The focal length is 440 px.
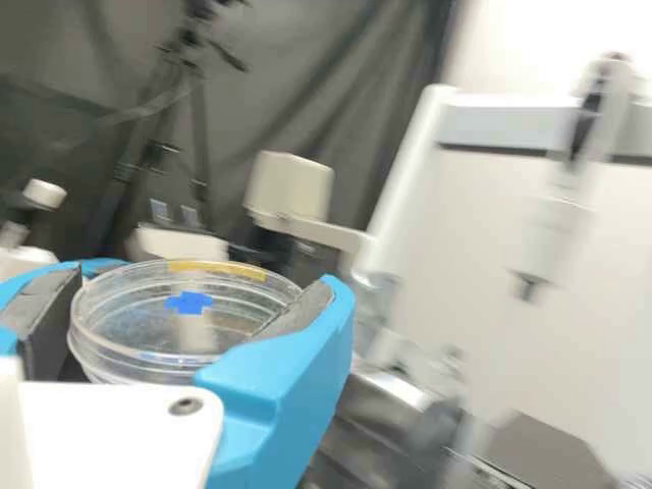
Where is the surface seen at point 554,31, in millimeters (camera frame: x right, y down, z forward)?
(553, -526, 1107)

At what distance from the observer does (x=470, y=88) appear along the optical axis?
4.102 feet

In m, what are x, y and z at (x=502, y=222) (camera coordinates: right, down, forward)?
(0.436, -0.055, 1.128)

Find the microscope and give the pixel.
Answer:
(291, 188)

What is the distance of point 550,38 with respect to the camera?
111.1cm

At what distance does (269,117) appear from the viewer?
4.209ft

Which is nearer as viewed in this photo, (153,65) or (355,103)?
(153,65)

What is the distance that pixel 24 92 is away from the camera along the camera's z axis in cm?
95.8

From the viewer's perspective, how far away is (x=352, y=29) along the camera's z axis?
1.378m

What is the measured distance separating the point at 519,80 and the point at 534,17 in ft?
0.535

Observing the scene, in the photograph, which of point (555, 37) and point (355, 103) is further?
point (355, 103)

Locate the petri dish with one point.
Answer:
(153, 331)

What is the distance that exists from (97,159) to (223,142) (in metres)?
0.313

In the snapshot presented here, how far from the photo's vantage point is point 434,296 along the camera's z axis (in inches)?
48.20

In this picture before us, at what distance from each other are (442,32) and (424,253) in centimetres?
66.9

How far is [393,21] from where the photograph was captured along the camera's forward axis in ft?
4.589

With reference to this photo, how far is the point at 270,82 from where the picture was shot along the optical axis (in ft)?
4.130

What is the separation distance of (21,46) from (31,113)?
137mm

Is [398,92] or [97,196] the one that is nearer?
[97,196]
